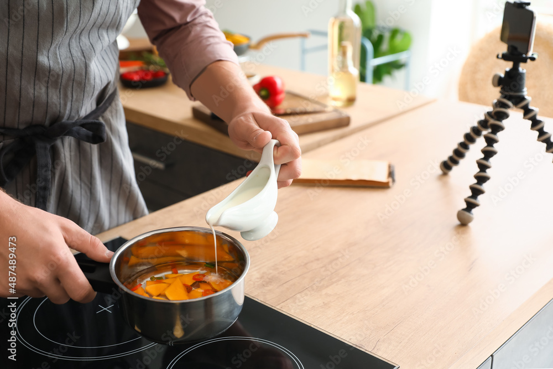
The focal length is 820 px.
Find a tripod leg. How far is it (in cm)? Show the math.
Pixel: (488, 155)
Edge pixels: (464, 223), (505, 96)
Apparent span = sqrt((505 - 464)**2 + (223 - 96)**2) = 133 px
Physical span ~ 21.2 cm
Depth = focal length * physical span / apparent span = 820 * 21.2 / 133 = 130.7 cm
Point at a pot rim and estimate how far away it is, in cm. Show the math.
Pixel: (177, 229)
Edge pixels: (109, 264), (249, 258)
Apparent span = sqrt((249 - 109)**2 + (264 - 258)**2) = 140 px
Physical span ~ 16.8 cm
Depth = focal length * physical span / apparent span = 820 * 16.8 / 140 = 98.4 cm
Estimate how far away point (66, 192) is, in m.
1.296
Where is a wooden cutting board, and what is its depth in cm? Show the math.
Pixel: (285, 112)
Edge pixels: (193, 114), (349, 115)
Apparent span = sqrt((349 - 193)**2 + (115 - 114)**2) = 156 px
Physical span ~ 33.9 cm
Depth = focal length * physical span / apparent span = 820 * 33.9 / 156 = 178.2 cm
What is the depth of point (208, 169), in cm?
180.6
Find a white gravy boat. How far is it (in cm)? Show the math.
Pixel: (251, 201)
Edge pixels: (234, 230), (280, 144)
Apparent span = sqrt((280 - 234)**2 + (230 - 144)**2) = 98 px
Physical span ~ 12.3 cm
Depth = focal length * physical span / apparent span = 820 * 12.3 / 98 = 102.9 cm
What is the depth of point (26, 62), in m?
1.141
